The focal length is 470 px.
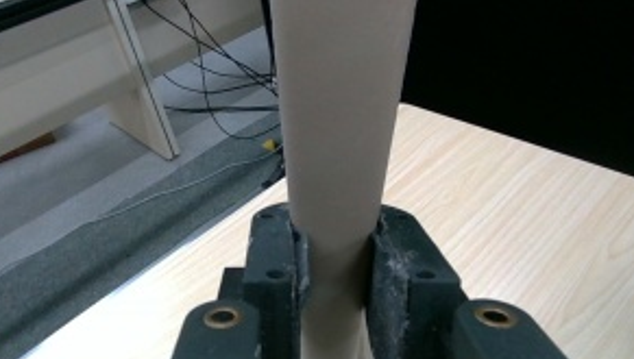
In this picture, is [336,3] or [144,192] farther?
[144,192]

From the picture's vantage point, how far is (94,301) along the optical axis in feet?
4.394

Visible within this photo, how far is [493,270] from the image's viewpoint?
1.514 ft

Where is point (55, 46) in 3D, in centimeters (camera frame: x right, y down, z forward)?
(-79.6, -40.4, 142.0)

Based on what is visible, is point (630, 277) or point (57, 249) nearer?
point (630, 277)

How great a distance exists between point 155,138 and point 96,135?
0.418 meters

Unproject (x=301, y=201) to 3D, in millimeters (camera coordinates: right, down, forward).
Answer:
(-3, 4, 88)

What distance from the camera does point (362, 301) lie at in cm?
11.2

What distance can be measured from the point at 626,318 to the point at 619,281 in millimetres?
40

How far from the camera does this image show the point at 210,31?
1769 mm

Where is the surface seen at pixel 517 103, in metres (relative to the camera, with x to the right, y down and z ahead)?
(0.395, -0.150, 0.967)

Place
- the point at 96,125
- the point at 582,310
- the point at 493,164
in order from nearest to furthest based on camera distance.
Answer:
1. the point at 582,310
2. the point at 493,164
3. the point at 96,125

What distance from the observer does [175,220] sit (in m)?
1.586

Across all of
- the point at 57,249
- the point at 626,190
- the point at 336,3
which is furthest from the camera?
the point at 57,249

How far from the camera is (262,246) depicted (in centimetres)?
8.8

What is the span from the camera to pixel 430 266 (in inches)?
3.23

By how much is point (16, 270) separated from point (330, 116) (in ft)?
5.655

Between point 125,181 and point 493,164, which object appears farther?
point 125,181

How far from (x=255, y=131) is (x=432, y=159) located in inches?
55.63

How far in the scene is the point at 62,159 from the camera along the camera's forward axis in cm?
195.9

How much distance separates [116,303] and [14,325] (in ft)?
3.554

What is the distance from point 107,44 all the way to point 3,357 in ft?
3.267

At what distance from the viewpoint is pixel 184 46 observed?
1724mm
